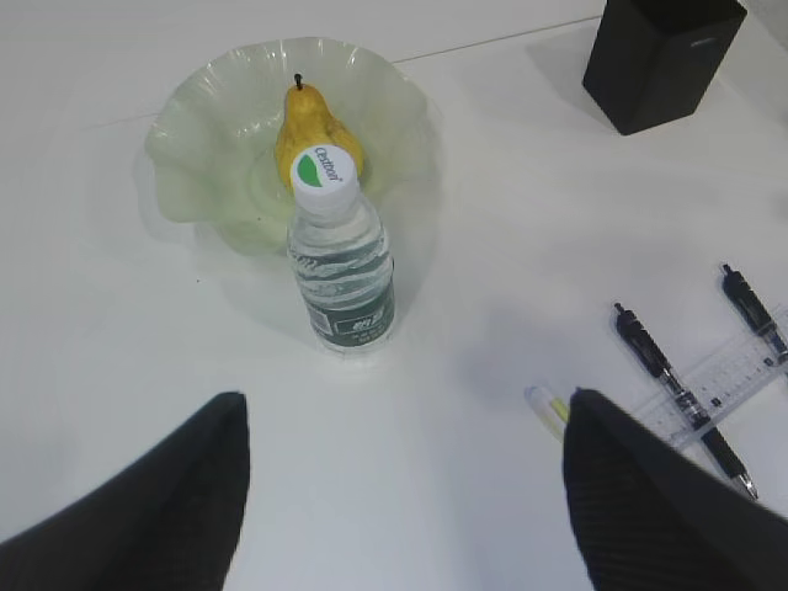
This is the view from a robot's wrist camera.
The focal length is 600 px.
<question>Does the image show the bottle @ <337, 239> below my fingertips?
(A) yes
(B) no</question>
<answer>(B)</answer>
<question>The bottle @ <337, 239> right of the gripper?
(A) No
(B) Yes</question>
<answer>(A)</answer>
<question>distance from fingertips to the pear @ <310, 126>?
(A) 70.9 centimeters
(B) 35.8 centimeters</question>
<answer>(B)</answer>
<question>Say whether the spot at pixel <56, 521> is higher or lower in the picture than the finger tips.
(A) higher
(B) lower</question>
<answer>(B)</answer>
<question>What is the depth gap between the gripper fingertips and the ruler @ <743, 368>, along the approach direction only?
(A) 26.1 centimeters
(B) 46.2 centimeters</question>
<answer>(A)</answer>
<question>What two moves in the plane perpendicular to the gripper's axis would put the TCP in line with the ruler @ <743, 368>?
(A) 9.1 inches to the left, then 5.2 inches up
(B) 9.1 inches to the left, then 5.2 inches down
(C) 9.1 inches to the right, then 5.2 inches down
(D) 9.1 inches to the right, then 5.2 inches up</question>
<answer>(C)</answer>
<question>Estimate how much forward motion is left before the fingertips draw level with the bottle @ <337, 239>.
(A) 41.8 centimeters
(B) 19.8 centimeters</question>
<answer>(B)</answer>
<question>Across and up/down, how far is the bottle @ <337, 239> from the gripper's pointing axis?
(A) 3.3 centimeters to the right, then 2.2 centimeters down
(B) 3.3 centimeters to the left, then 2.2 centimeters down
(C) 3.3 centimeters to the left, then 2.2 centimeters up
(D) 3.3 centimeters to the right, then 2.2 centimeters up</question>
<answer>(B)</answer>
